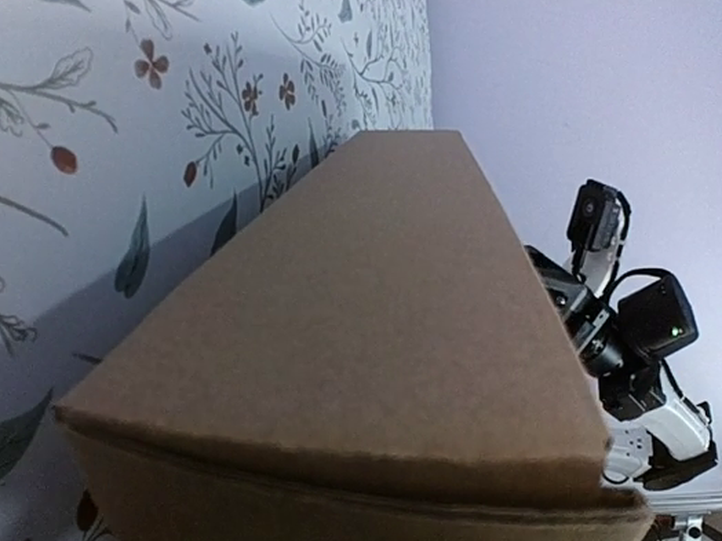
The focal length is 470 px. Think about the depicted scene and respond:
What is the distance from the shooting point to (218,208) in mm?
153

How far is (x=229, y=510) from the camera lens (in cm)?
4.2

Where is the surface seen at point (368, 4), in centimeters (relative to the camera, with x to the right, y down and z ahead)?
(0.8, -21.1, 33.3)

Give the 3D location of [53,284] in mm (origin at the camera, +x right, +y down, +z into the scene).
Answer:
(-67, 3, 87)

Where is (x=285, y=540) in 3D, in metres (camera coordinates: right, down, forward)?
(-0.008, 0.028, 0.043)

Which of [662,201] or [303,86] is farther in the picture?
[662,201]

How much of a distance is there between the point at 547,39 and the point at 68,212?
80.8 centimetres

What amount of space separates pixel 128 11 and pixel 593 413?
133 mm

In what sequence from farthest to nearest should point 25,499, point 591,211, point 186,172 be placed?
1. point 591,211
2. point 186,172
3. point 25,499

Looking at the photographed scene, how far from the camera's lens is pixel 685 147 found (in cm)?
65.1

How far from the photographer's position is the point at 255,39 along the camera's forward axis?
0.554 ft

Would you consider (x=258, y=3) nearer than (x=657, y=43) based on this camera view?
Yes

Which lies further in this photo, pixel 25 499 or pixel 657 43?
pixel 657 43

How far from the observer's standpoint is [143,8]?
107mm

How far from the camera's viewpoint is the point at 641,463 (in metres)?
0.50

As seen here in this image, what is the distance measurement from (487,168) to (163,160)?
69.0 cm

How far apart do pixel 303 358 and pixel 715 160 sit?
0.87 metres

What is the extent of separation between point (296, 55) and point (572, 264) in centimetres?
26.9

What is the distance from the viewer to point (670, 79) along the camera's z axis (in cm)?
64.3

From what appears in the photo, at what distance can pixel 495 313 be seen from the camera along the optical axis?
0.06 meters

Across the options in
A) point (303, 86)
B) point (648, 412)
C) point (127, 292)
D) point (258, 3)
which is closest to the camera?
point (127, 292)

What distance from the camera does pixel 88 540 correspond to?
9.1 cm

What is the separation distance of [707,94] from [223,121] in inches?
33.27
